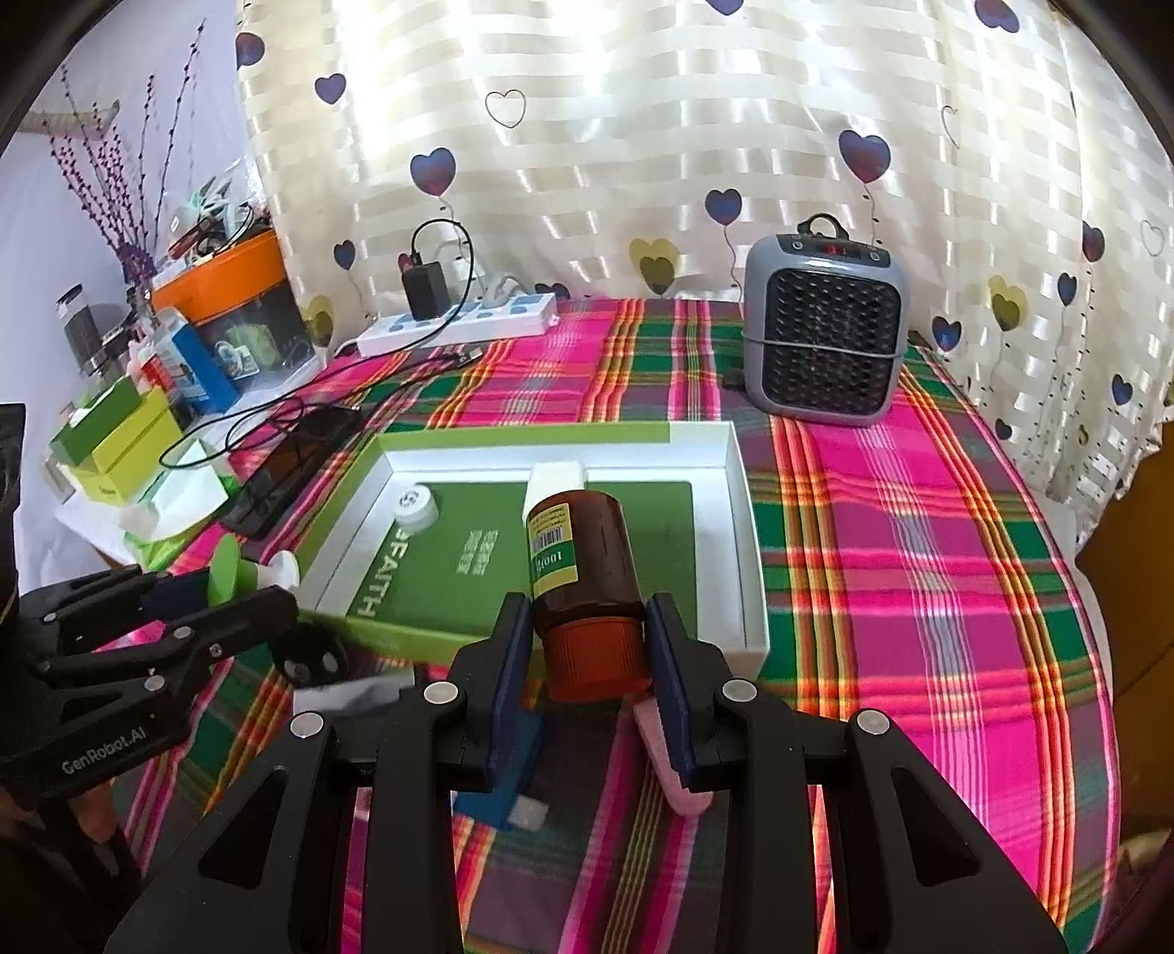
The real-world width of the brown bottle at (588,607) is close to 0.028 m.
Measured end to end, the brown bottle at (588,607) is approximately 0.058 m.
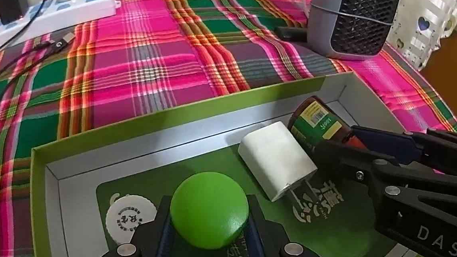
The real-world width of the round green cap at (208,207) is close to 0.032 m.
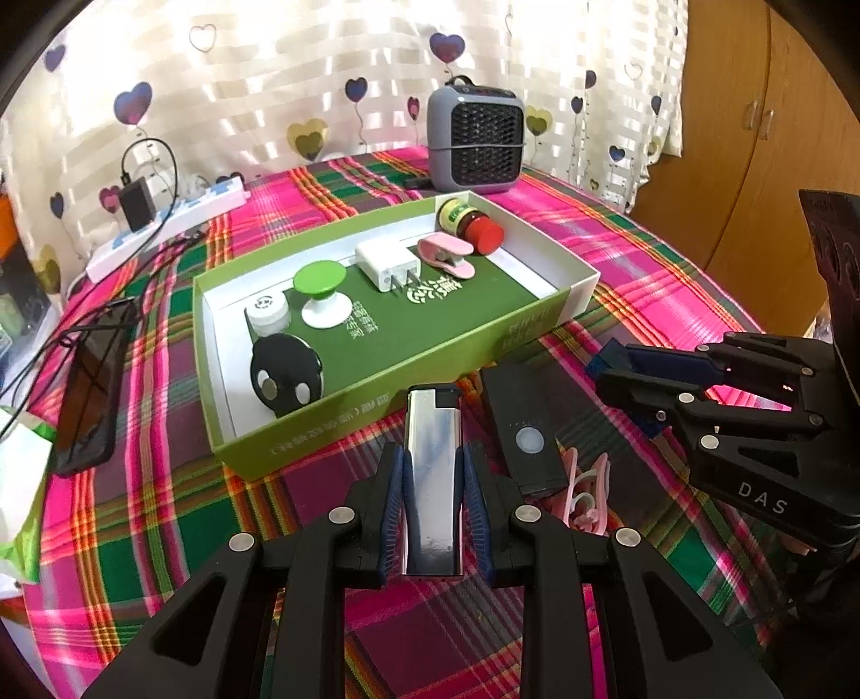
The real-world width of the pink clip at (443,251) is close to 0.025 m.
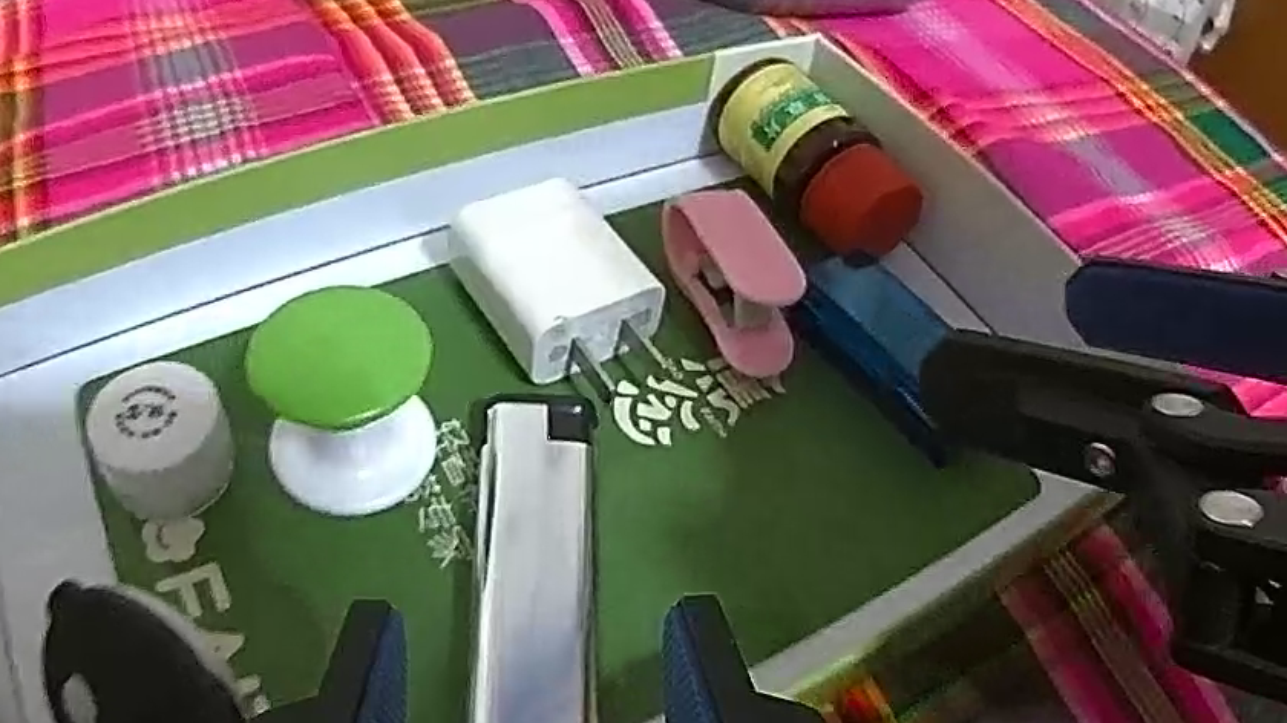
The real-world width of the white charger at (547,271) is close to 0.034 m.
